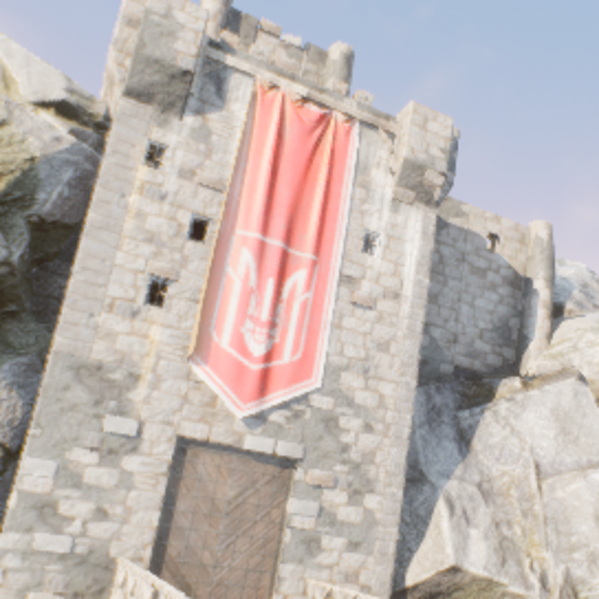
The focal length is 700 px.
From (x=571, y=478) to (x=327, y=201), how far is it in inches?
422

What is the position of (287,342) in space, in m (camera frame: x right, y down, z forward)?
(-0.22, 1.12, 17.96)

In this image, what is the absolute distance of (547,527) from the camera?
18762 millimetres

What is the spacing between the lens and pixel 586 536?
1849 cm

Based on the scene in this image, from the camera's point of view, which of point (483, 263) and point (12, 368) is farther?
point (483, 263)

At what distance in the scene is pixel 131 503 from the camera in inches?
625

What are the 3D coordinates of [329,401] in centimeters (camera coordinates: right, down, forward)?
(84, 267, 1808)

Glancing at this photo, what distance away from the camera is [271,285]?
18017mm

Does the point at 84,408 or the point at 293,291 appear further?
the point at 293,291

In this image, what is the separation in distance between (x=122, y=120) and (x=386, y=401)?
31.6 feet

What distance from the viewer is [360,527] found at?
17532 millimetres

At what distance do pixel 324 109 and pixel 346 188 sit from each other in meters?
2.38

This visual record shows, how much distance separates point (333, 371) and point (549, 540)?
7.70 metres

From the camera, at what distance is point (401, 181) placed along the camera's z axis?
66.5ft

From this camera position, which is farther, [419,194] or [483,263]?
[483,263]

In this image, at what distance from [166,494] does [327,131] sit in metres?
10.5

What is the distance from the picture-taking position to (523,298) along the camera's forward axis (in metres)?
24.9

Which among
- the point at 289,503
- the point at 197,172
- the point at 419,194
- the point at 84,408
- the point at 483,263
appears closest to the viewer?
the point at 84,408

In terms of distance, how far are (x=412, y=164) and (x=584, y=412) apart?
937cm

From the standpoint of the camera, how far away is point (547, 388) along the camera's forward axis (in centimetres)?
2179

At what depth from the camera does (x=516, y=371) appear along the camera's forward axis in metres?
23.8

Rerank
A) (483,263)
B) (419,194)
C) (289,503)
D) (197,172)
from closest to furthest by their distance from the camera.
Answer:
(289,503) < (197,172) < (419,194) < (483,263)

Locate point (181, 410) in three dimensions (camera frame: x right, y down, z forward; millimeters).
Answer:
(-2641, 2624, 16756)
